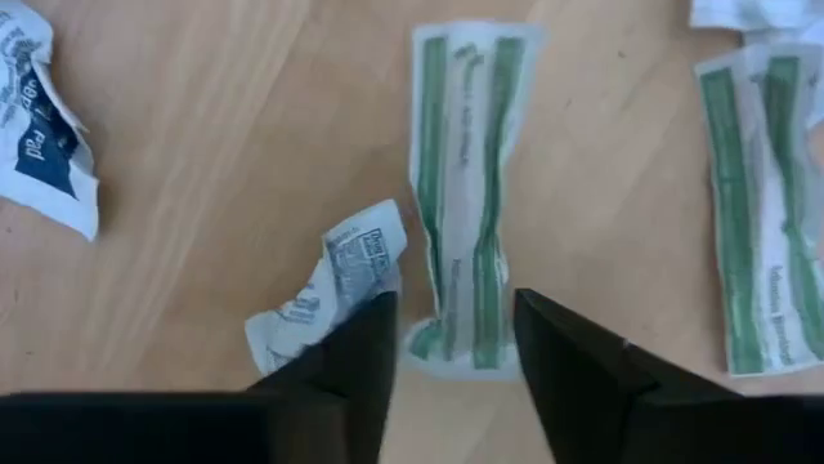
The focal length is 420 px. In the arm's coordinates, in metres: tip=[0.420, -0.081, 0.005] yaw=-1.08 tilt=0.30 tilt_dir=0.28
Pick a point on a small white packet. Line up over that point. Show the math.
Small white packet: at (355, 272)
Spot straight below the gripper: (452, 304)
Gap right in the image: about -0.025 m
Gap up in the image: about 0.009 m
Image right, in the arm's axes = (cos(yaw), sin(yaw)) = (cos(-1.08), sin(-1.08)) = (0.471, -0.882)
Image up, in the arm's axes = (-sin(yaw), cos(yaw)) = (0.882, 0.471)
Move = gap right * image right + gap up * image up = -0.025 * (0.471, -0.882) + 0.009 * (0.882, 0.471) = (-0.004, 0.026) m
Target = tip + move = (0.420, -0.081) + (-0.004, 0.026) = (0.416, -0.055) m
Length of the move = sqrt((-0.004)^2 + 0.026^2) = 0.026 m
Lined up already (within 0.02 m)? 0.026 >= 0.02, so no
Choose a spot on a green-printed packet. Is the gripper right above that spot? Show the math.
Green-printed packet: at (760, 81)
Spot straight below the gripper: (452, 304)
Gap right in the image: about 0.079 m
Gap up in the image: about 0.058 m
Image right, in the arm's axes = (cos(yaw), sin(yaw)) = (cos(-1.08), sin(-1.08)) = (0.471, -0.882)
Image up, in the arm's axes = (-sin(yaw), cos(yaw)) = (0.882, 0.471)
Move = gap right * image right + gap up * image up = 0.079 * (0.471, -0.882) + 0.058 * (0.882, 0.471) = (0.088, -0.042) m
Target = tip + move = (0.420, -0.081) + (0.088, -0.042) = (0.508, -0.123) m
Length of the move = sqrt(0.088^2 + (-0.042)^2) = 0.098 m
Lined up (within 0.02 m)? 0.098 >= 0.02, so no
